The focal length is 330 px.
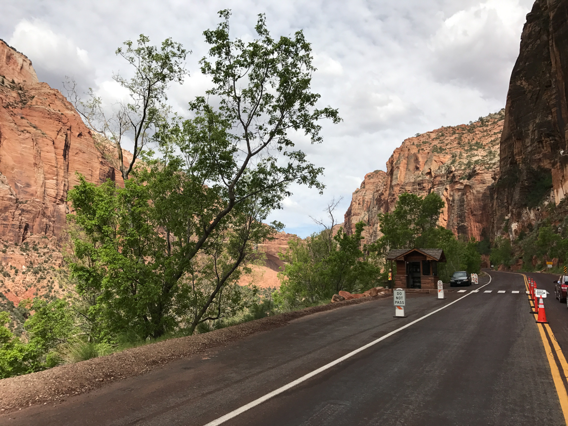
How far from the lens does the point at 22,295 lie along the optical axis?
51.7m

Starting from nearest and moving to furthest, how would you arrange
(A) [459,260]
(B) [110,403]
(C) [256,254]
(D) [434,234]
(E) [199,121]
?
(B) [110,403], (E) [199,121], (C) [256,254], (D) [434,234], (A) [459,260]

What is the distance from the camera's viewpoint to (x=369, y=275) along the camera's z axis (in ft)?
89.2

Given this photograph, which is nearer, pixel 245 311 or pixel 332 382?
pixel 332 382

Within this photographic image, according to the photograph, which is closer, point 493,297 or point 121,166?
point 121,166

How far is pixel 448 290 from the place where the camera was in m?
28.9

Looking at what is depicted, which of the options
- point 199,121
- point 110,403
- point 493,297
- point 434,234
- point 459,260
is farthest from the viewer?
point 459,260

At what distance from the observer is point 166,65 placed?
51.3 feet

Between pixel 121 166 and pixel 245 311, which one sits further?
pixel 245 311

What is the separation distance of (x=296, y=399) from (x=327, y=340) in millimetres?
4291

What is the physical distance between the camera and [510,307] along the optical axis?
52.4ft

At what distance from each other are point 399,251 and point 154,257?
23.3m

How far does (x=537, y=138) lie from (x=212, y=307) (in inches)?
3369

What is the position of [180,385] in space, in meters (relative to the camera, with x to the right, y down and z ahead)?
(-1.68, 2.78, 5.39)

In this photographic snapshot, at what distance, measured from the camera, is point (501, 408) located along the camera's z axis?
14.7 feet

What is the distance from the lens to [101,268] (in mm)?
12555

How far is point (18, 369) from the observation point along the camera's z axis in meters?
12.6

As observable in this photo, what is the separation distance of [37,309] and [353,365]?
46.2ft

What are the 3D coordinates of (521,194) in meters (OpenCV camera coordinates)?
(55.51, -4.36, 78.00)

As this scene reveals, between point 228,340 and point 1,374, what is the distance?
9.05 m

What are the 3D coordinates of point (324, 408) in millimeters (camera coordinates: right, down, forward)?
(536, 2594, 4430)

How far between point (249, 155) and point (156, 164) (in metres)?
4.60

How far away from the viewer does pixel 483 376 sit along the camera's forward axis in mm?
5863
